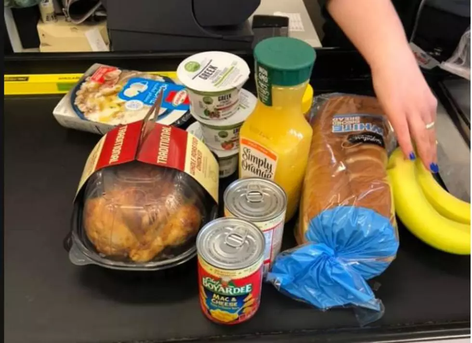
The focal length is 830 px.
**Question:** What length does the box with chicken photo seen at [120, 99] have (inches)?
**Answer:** 8.1 in

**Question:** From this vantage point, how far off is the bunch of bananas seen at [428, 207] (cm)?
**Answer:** 111.7 cm

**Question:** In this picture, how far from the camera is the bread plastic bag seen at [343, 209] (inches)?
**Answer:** 40.8 in

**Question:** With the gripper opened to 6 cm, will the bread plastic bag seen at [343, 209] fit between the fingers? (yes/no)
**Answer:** no

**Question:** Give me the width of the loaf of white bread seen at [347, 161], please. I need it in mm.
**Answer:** 105 mm

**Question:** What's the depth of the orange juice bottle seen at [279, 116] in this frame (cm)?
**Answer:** 105.1 cm

